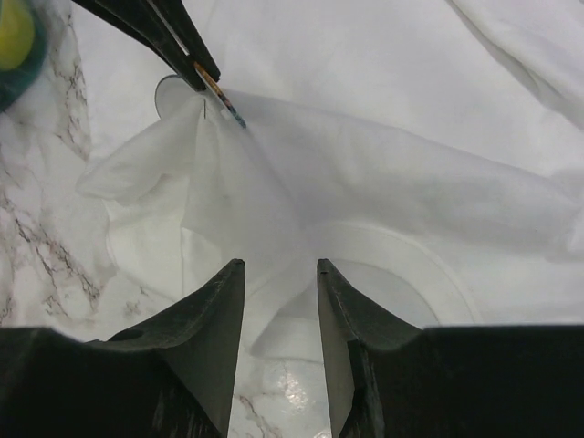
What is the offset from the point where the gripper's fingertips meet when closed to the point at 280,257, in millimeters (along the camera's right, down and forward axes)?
(-5, 10, 139)

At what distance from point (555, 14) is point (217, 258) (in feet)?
1.08

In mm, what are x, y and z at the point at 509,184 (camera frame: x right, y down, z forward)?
(151, -25, 249)

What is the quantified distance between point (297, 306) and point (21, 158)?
321 millimetres

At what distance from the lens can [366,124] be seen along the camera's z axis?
0.27 metres

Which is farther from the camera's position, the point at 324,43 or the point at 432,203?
the point at 324,43

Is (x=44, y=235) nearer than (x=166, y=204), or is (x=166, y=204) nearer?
(x=166, y=204)

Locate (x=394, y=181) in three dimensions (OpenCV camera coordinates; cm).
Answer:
(7.4, -2.9, 26.4)

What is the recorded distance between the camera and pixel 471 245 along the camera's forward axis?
25.9 cm

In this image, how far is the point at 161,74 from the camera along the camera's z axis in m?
0.34

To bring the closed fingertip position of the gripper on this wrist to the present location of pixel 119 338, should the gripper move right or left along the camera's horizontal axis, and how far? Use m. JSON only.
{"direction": "left", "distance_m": 0.031}

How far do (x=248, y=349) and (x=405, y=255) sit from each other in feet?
0.47

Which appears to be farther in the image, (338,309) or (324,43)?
(324,43)

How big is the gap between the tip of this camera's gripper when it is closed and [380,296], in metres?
0.14

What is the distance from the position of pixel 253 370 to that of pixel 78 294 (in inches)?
7.02

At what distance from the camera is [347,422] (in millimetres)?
70

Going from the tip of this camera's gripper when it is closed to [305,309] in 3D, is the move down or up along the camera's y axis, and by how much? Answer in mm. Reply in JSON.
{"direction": "down", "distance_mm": 50}

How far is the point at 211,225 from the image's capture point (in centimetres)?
29.6

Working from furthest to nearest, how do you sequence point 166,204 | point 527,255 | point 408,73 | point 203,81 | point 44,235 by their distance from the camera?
point 44,235 → point 166,204 → point 408,73 → point 527,255 → point 203,81

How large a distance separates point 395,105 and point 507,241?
0.13 m

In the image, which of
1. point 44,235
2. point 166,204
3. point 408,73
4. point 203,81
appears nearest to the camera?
point 203,81

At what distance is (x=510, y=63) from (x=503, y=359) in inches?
12.48

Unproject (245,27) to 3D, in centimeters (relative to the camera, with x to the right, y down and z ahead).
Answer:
(-4.5, -17.8, 32.7)

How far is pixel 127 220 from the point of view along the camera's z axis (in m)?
0.33

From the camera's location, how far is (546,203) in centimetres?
24.7

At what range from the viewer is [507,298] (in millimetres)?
248

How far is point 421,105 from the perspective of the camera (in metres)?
0.28
